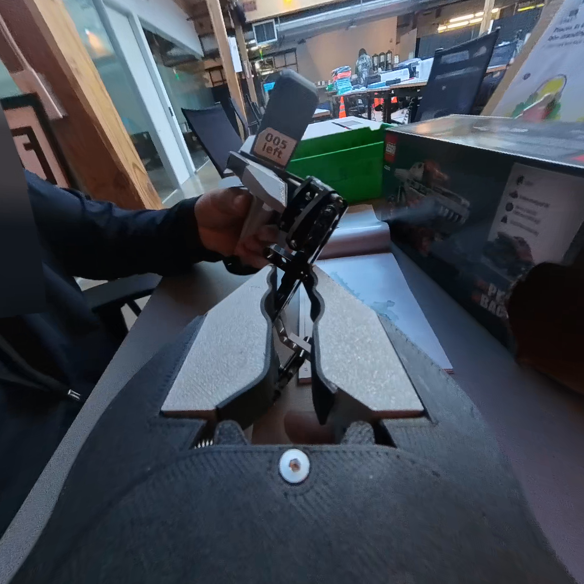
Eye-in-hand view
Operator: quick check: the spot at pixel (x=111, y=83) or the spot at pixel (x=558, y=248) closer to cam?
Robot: the spot at pixel (x=558, y=248)
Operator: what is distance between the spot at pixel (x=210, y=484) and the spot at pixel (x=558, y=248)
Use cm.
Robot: ~21.5 centimetres
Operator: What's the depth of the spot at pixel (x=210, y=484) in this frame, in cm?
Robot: ~4.7 centimetres
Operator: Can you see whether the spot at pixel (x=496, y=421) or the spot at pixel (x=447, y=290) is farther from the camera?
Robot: the spot at pixel (x=447, y=290)
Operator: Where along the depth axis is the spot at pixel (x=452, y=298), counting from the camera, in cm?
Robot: ~26.7 centimetres
